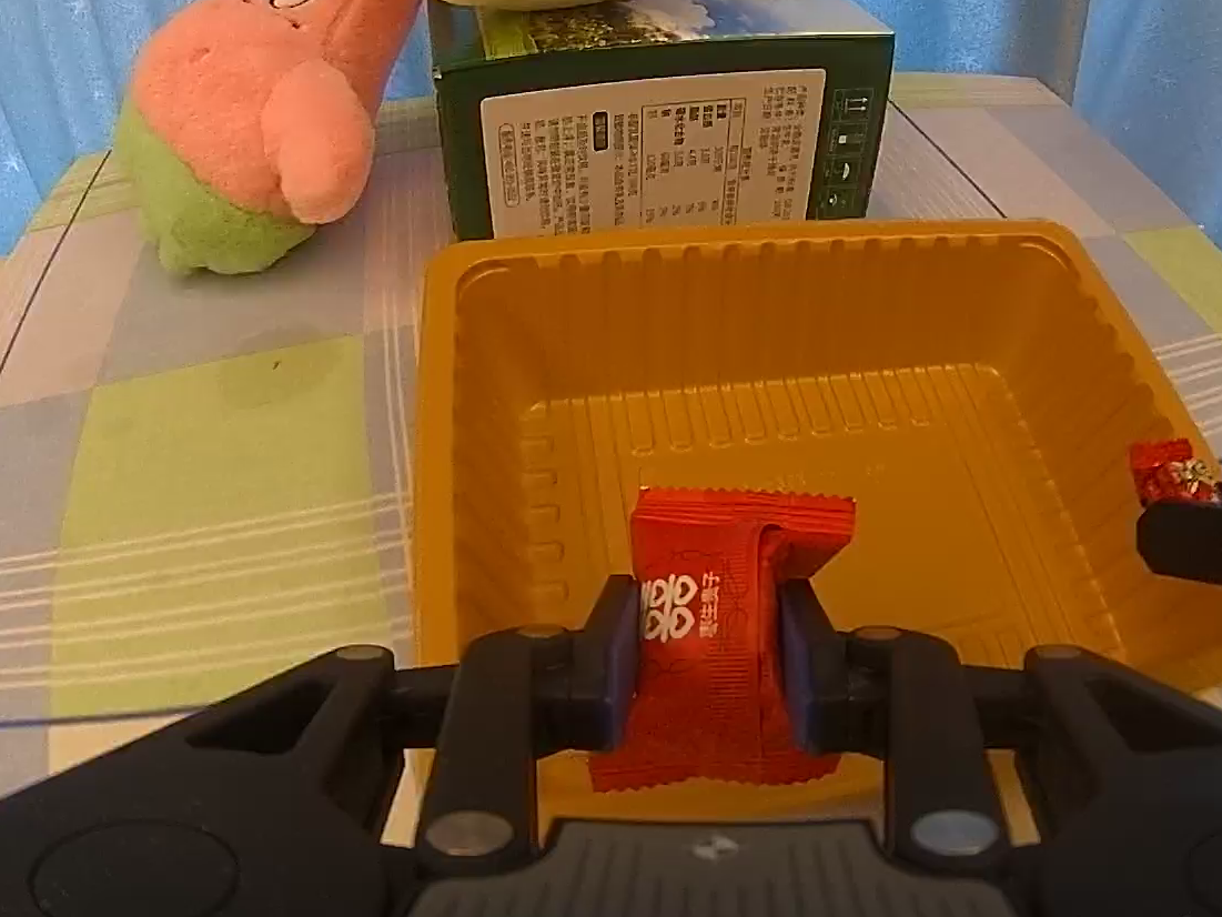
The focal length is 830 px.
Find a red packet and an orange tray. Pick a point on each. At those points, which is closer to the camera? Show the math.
Red packet: pixel (713, 556), depth: about 13.8 cm
Orange tray: pixel (966, 381), depth: about 36.4 cm
Comparison: 13.8 < 36.4
Closer: red packet
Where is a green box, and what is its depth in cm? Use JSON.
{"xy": [731, 90], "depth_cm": 33.9}
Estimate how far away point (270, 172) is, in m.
0.34
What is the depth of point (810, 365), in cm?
35.3
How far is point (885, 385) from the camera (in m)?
0.36
